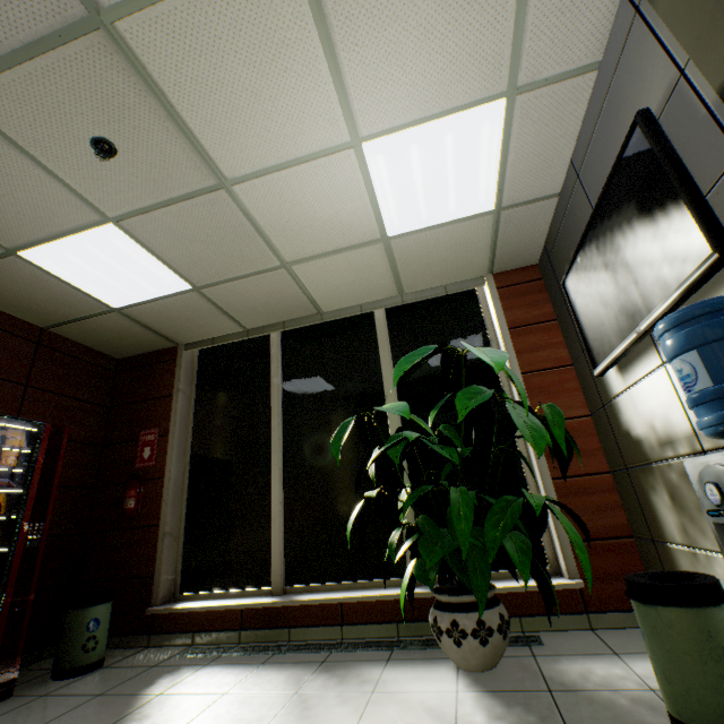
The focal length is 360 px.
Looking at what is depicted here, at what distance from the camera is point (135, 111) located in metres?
2.12

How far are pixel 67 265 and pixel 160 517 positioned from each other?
274 centimetres

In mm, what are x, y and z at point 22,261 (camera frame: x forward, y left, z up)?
(3137, 2946, 867)

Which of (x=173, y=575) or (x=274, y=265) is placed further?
(x=173, y=575)

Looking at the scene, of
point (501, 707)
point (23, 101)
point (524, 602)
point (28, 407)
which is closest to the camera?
point (501, 707)

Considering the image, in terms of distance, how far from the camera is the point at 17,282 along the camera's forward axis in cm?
337

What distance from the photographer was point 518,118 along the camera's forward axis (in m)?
2.40

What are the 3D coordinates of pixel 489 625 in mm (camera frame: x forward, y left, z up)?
(2260, -794, -1642)

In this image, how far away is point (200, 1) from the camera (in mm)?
1711

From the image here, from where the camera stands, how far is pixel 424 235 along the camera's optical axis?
11.0ft

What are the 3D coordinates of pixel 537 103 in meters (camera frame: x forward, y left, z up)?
(2.32, -1.13, 1.66)

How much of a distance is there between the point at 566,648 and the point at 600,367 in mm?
1964

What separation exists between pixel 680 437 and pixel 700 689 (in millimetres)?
1168

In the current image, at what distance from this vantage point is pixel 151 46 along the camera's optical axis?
1851 mm

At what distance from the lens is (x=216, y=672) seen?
2.74m

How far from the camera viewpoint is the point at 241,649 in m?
3.11

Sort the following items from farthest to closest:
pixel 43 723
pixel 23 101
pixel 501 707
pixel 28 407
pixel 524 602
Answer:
pixel 28 407 > pixel 524 602 > pixel 43 723 > pixel 23 101 > pixel 501 707

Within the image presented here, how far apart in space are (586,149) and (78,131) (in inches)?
129

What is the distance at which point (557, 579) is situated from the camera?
9.72 ft

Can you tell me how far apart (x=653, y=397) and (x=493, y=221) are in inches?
75.5

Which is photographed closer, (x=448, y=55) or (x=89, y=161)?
(x=448, y=55)

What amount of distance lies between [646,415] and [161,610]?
4533mm

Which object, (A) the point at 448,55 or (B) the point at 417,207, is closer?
(A) the point at 448,55
